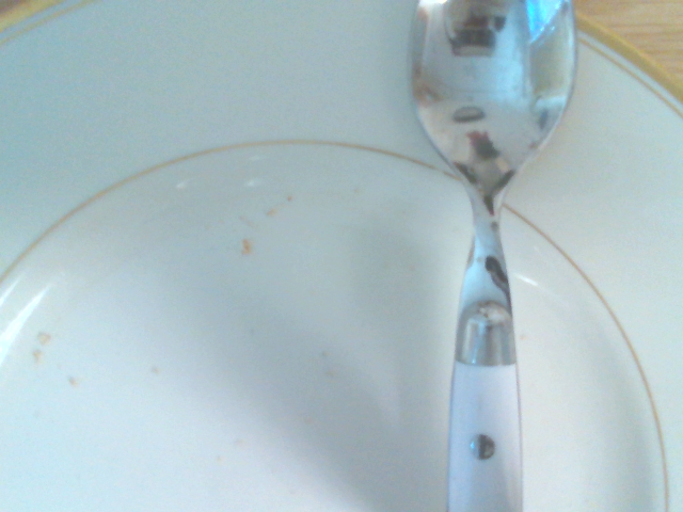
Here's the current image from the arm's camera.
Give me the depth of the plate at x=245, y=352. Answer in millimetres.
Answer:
162
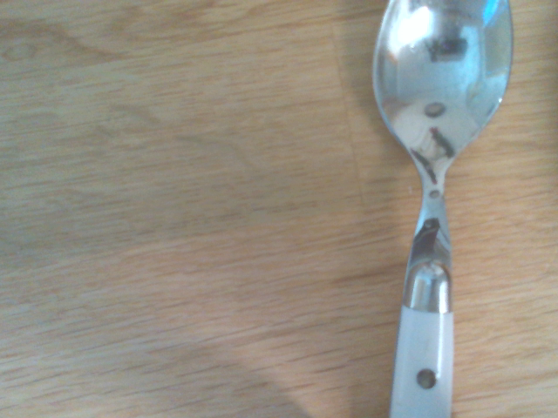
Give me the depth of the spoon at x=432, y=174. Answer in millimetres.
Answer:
137
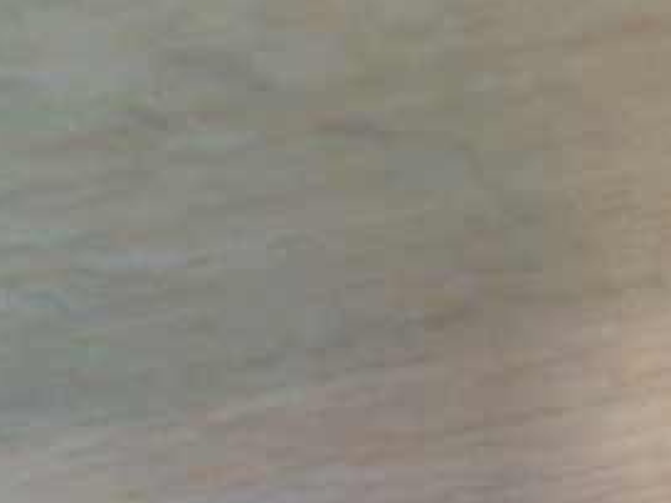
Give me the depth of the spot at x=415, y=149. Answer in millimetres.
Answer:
169
